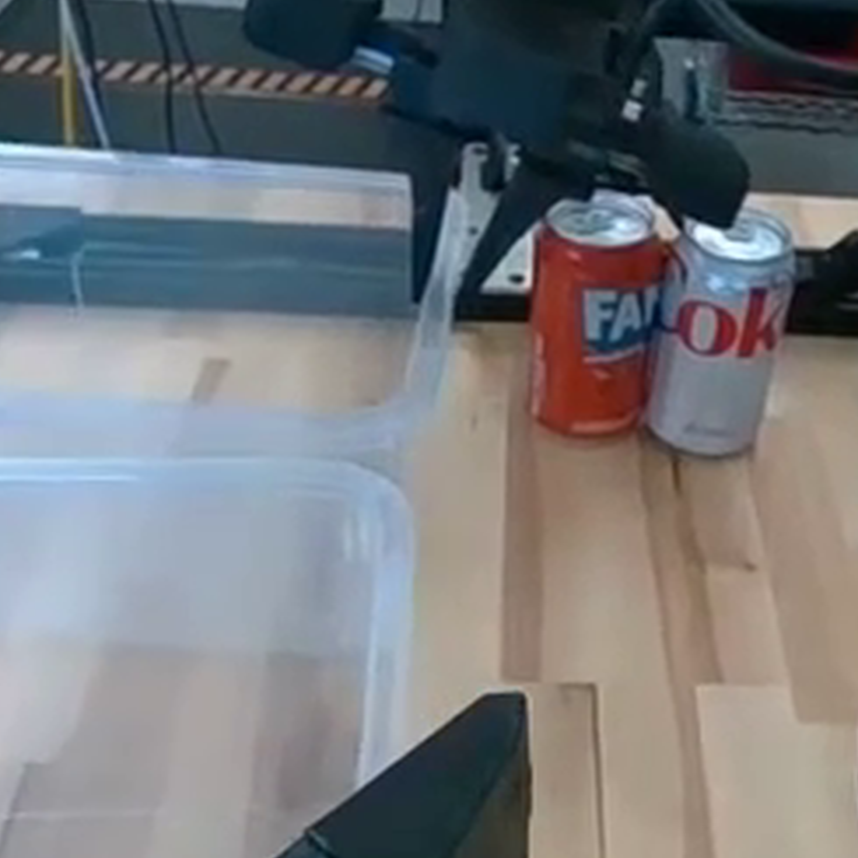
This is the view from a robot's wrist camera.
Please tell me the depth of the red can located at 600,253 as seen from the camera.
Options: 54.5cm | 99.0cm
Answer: 54.5cm
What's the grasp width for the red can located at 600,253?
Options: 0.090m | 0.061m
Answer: 0.061m
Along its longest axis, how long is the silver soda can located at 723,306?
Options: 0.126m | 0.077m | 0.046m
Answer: 0.126m
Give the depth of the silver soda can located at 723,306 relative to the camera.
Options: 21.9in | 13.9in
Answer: 21.9in
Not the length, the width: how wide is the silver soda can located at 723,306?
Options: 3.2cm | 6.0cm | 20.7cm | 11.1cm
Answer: 6.0cm
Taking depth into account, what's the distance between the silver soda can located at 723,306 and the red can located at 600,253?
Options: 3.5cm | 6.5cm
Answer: 6.5cm
